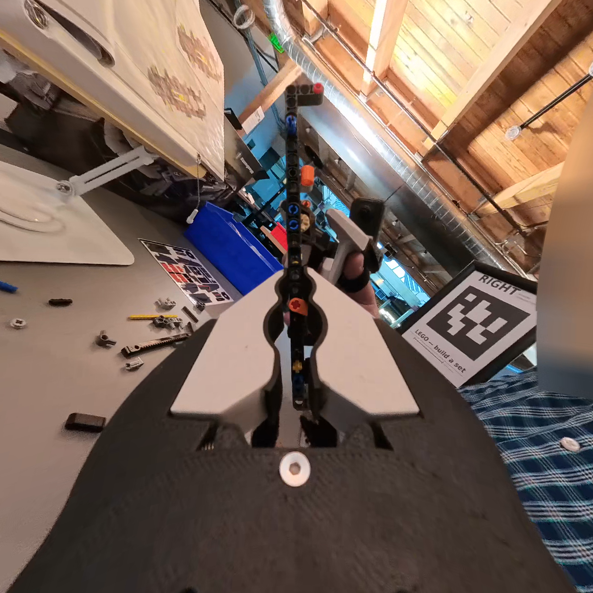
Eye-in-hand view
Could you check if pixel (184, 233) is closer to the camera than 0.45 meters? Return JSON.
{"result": false}
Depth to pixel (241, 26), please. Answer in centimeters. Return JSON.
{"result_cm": 395.4}
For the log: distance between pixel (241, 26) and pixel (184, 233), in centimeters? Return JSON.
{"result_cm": 534.1}
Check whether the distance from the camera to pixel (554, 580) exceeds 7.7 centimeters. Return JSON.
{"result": false}
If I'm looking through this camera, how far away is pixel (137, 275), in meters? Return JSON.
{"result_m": 0.358}
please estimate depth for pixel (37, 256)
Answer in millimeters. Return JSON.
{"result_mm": 245}
